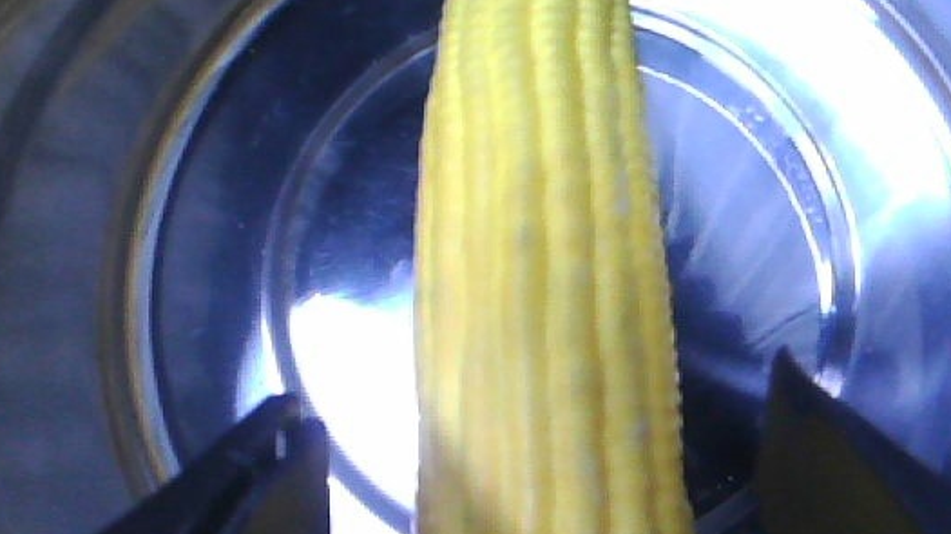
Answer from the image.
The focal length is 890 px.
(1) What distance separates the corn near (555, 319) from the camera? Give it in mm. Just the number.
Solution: 114
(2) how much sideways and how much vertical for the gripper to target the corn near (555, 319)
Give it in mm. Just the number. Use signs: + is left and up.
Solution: -1, 17
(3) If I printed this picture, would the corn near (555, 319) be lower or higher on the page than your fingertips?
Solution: higher
